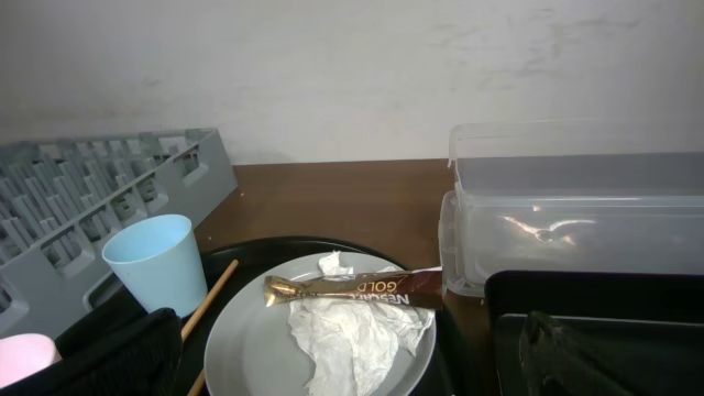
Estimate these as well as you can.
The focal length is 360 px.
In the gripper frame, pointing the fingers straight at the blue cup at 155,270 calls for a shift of 6.5 inches left and 4.4 inches down.
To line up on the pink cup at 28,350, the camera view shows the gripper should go down.
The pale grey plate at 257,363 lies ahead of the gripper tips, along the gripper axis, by 5.4 inches.
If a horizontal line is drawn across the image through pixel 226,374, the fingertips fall above it.
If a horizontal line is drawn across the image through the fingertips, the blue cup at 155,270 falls above it.
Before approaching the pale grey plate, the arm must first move 3.0 inches left and 6.9 inches down.
